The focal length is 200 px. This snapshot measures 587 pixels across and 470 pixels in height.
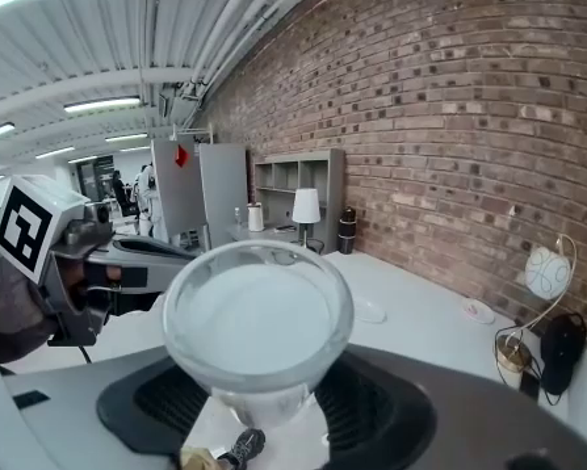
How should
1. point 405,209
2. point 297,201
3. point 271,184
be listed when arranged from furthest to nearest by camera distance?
1. point 271,184
2. point 297,201
3. point 405,209

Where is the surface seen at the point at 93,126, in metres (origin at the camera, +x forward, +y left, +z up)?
(3.120, 4.756, 2.836)

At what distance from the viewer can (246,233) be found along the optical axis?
1541 mm

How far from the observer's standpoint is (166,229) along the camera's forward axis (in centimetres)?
147.4

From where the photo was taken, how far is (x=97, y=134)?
344.5 centimetres

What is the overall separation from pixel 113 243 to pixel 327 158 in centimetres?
109.7

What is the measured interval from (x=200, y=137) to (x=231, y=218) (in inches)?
65.95

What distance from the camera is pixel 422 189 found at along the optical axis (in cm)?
84.6

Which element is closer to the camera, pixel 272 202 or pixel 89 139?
pixel 272 202

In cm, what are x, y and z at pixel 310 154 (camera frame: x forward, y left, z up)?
(118.1, -11.1, 48.9)

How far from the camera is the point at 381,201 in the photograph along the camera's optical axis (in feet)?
3.378

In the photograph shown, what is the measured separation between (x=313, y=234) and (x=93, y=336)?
141.3 cm

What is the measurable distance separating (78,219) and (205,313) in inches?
7.54

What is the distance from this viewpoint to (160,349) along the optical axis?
60 mm

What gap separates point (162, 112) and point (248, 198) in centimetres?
305.9

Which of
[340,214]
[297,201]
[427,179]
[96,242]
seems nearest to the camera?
[96,242]

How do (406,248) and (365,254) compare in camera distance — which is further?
(365,254)

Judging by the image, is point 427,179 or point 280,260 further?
point 427,179

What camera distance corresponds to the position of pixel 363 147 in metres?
1.041

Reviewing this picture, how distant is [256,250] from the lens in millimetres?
78

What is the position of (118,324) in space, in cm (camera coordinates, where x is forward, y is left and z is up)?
(51.6, 63.0, -32.9)

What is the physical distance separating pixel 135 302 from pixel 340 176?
1.165m

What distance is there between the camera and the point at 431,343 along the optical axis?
530 millimetres
